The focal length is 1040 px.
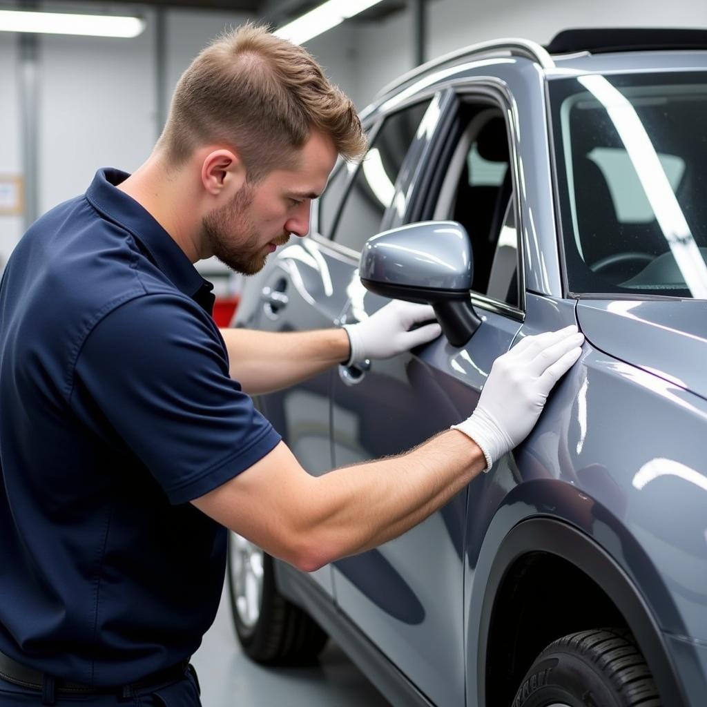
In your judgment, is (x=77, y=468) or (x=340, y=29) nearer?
(x=77, y=468)

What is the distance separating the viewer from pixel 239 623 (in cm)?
342

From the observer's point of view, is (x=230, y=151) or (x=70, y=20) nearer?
(x=230, y=151)

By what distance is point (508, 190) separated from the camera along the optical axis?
2.57 m

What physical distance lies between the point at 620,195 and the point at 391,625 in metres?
0.96

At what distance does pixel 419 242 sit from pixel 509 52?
668 mm

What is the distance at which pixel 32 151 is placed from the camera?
14.3 metres

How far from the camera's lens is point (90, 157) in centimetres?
1456

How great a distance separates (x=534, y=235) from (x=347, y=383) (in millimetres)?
680

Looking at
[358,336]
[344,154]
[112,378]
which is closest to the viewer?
[112,378]

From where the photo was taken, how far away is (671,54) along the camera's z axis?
7.24ft

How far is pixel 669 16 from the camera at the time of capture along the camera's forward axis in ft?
23.1

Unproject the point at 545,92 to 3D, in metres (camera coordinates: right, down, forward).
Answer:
(0.37, -0.50, 1.99)

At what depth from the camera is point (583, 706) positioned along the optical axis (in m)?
1.35

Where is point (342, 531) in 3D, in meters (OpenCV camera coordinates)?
(-0.02, 0.26, 1.51)

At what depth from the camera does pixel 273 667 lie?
3.34 metres

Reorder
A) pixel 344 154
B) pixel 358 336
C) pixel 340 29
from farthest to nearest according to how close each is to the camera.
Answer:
1. pixel 340 29
2. pixel 358 336
3. pixel 344 154

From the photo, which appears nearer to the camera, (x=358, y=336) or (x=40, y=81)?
(x=358, y=336)

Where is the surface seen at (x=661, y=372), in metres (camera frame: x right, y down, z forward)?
(0.40, 0.02, 1.33)

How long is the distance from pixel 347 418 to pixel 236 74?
0.94 m

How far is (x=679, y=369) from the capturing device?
1319mm

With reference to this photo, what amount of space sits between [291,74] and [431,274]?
1.37 feet

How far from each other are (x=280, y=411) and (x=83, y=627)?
1368 mm
